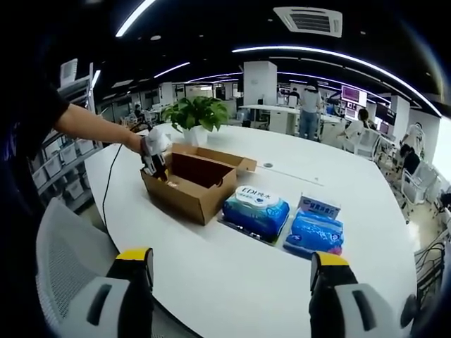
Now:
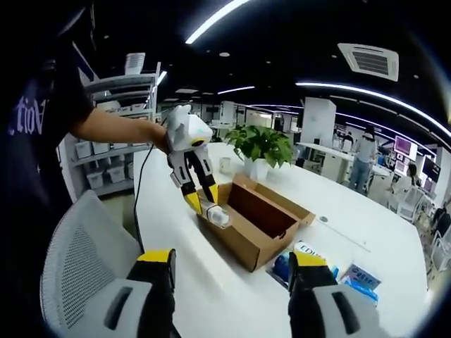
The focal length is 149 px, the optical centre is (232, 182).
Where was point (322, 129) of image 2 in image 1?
[264, 89]
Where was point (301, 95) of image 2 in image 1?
[240, 61]
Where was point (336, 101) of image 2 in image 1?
[276, 62]
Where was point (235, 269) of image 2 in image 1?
[189, 227]
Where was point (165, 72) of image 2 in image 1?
[98, 71]
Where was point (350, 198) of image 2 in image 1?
[296, 144]
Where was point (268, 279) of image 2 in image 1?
[220, 228]
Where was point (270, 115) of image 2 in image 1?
[211, 87]
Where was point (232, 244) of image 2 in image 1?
[180, 204]
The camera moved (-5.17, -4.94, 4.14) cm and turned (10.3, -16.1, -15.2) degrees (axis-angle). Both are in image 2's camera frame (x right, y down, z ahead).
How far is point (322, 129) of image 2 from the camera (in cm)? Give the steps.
Same point in image 1: (264, 89)
Lens distortion: too large to triangulate
Estimated depth: about 442.7 cm
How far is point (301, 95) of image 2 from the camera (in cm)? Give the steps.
Same point in image 1: (240, 61)
Lens distortion: too large to triangulate
Estimated depth: about 459.2 cm
